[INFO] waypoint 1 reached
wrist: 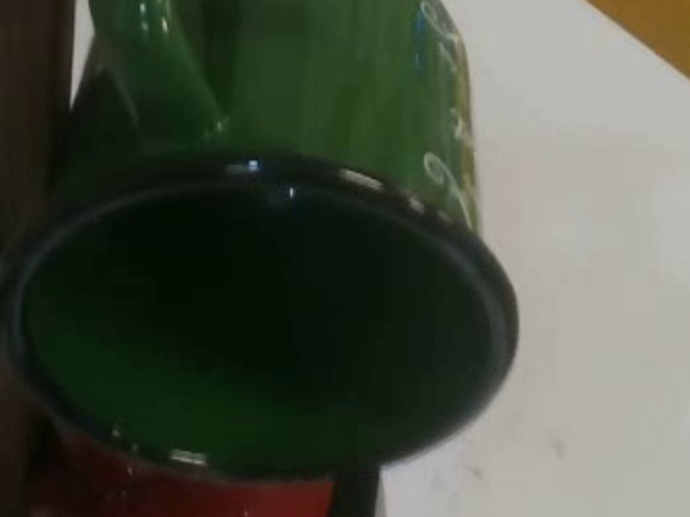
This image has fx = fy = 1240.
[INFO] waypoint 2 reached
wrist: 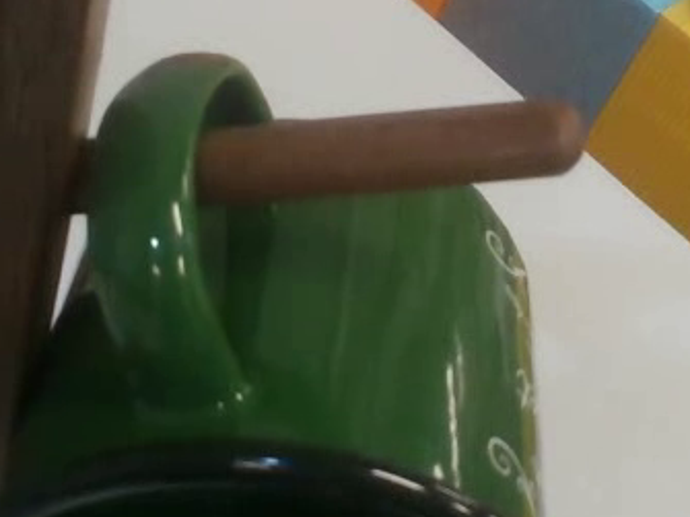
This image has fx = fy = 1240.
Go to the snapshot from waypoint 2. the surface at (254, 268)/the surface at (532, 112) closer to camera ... The surface at (532, 112)
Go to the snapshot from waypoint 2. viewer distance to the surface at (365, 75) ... 56.9 cm
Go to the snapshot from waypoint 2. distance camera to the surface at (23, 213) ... 15.6 cm
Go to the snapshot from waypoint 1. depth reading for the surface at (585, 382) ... 48.5 cm
